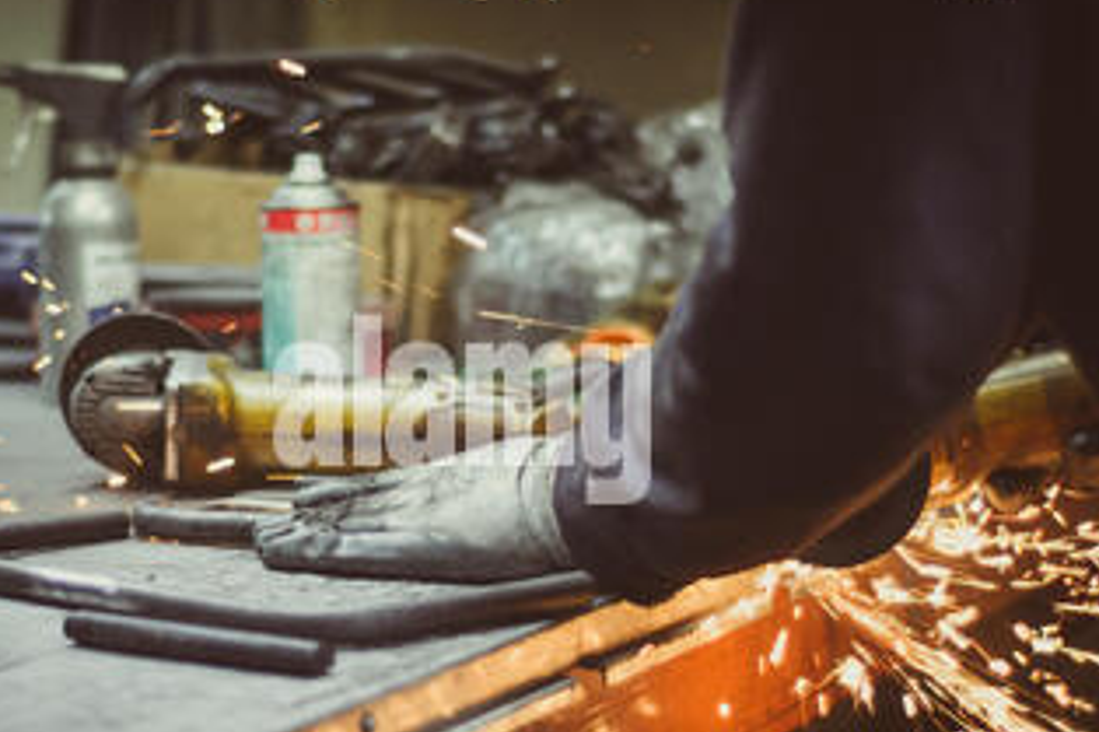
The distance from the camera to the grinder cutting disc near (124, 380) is 1.53 m.
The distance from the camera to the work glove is 1.33 m.
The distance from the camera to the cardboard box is 2.11 m.
